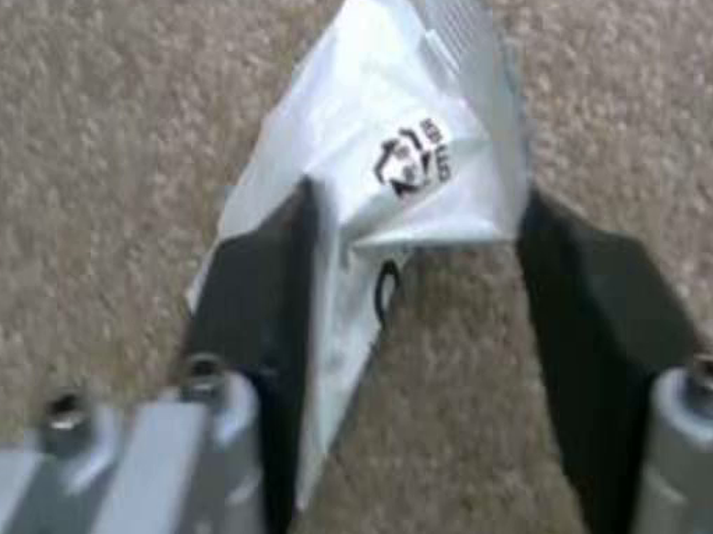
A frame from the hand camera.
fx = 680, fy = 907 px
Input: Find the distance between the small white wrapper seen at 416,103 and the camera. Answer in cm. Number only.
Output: 12.7
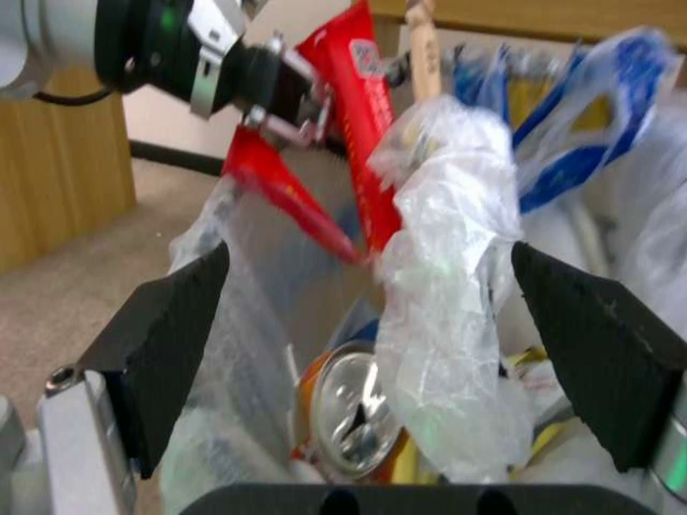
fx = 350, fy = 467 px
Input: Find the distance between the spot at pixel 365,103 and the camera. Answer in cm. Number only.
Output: 20.4
